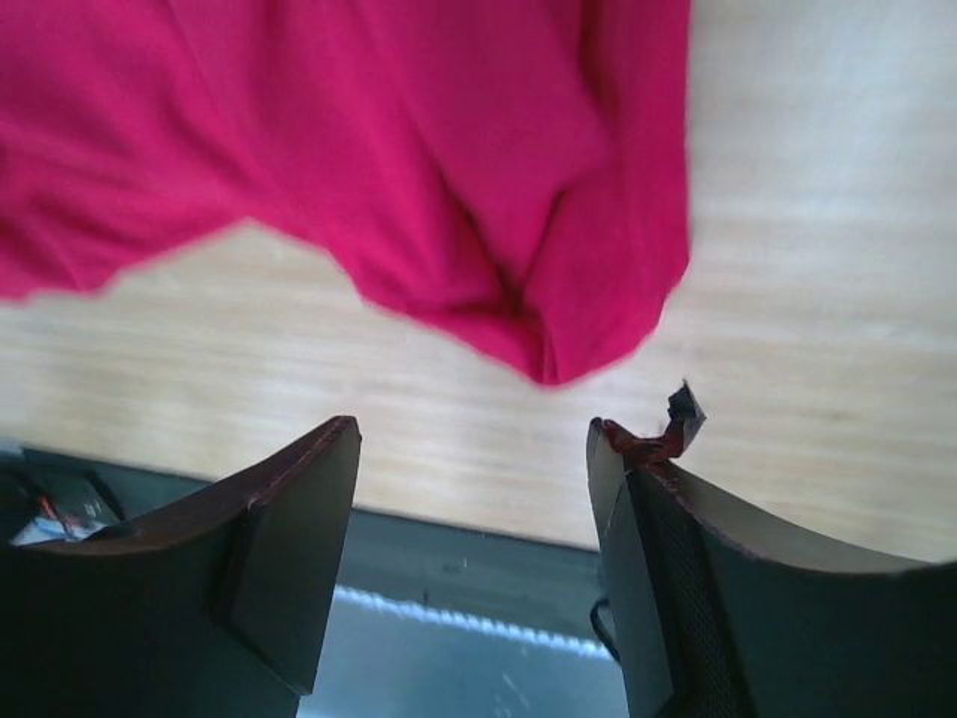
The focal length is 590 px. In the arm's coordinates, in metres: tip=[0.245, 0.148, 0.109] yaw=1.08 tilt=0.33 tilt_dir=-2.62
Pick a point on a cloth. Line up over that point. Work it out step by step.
Cloth: at (480, 153)
Spot straight below the gripper: (537, 267)
Offset right in the picture ≈ -0.017 m
Offset up in the picture ≈ 0.045 m
Picture right, in the arm's axes = (cos(yaw), sin(yaw)) = (cos(1.08), sin(1.08)) = (0.471, 0.882)
Picture up, in the arm's axes = (-sin(yaw), cos(yaw)) = (-0.882, 0.471)
Move = offset right × picture right + offset up × picture up = -0.017 × (0.471, 0.882) + 0.045 × (-0.882, 0.471) = (-0.048, 0.006) m
Goal = tip + move = (0.245, 0.148) + (-0.048, 0.006) = (0.197, 0.154) m
Distance to move = √((-0.048)² + 0.006²) = 0.048 m
Lined up already (within 0.02 m)? 0.048 ≥ 0.02, so no
